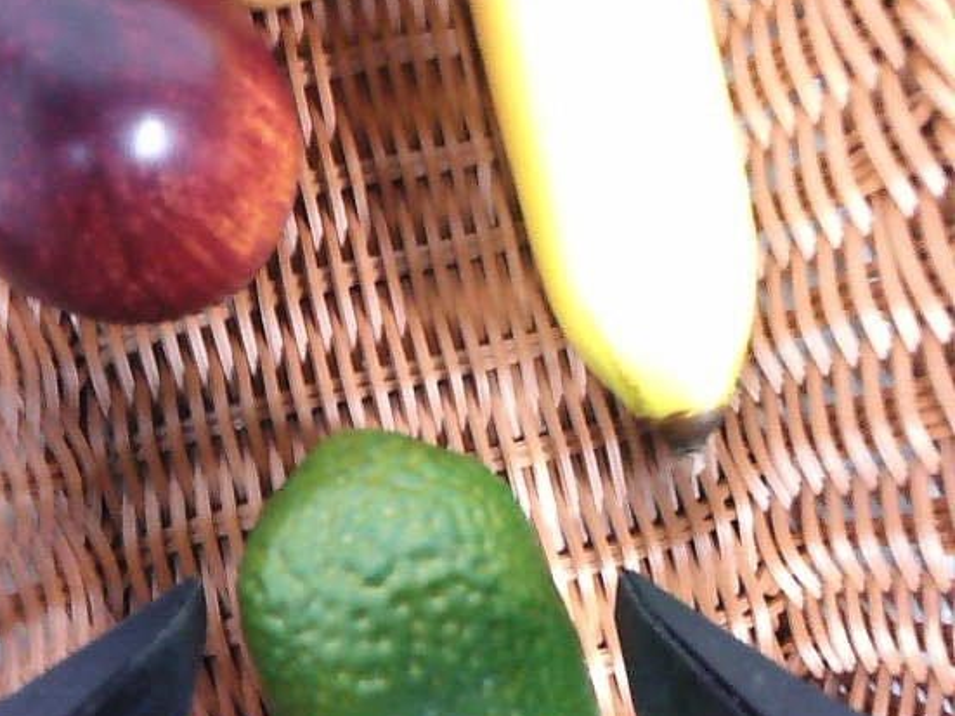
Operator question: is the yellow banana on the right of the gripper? Yes.
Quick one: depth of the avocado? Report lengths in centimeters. 11.0 cm.
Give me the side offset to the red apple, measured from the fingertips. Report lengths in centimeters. Left: 4.9 cm.
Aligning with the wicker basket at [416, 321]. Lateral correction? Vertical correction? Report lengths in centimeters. Left: 0.0 cm and up: 2.9 cm.
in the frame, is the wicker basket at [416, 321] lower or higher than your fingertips Higher.
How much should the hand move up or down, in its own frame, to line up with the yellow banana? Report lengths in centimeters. Up: 6.0 cm.
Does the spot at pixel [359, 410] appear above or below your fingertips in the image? Above.
